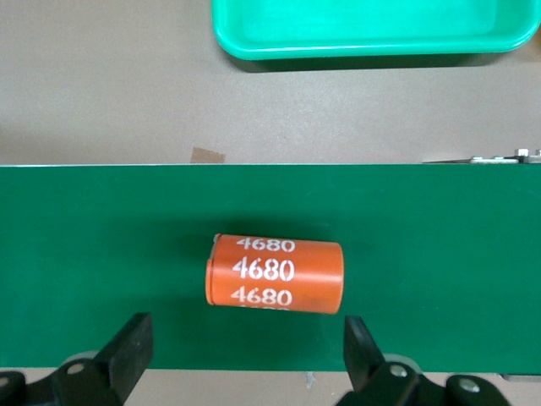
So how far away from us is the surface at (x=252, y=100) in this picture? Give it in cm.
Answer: That's 28.3cm.
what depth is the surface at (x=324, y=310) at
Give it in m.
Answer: Roughly 0.177m from the viewpoint.
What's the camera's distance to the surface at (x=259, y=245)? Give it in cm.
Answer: About 18.0cm from the camera.
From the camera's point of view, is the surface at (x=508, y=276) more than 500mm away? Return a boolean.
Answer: false
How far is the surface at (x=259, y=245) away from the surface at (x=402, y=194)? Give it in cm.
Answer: That's roughly 10.6cm.
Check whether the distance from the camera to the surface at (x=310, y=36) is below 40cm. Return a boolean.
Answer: true
